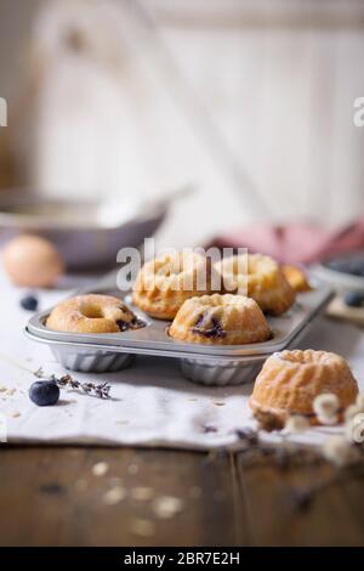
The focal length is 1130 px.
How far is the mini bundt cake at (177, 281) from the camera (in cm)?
81.8
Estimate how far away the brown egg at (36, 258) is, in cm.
108.0
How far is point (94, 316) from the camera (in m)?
0.797
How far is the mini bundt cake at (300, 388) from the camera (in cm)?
70.0
